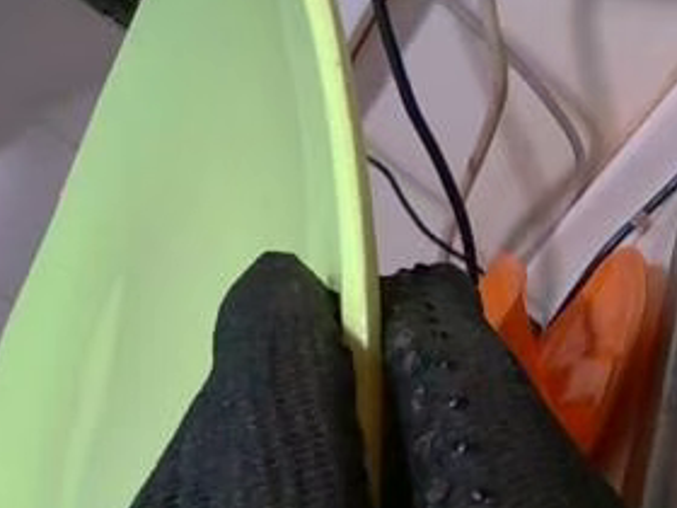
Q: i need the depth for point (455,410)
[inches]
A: 2.8
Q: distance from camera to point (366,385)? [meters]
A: 0.081
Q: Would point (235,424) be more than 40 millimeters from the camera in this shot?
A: yes
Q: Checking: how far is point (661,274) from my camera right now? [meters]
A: 0.453
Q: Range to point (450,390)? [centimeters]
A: 7.4
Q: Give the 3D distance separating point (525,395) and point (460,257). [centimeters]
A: 55.3
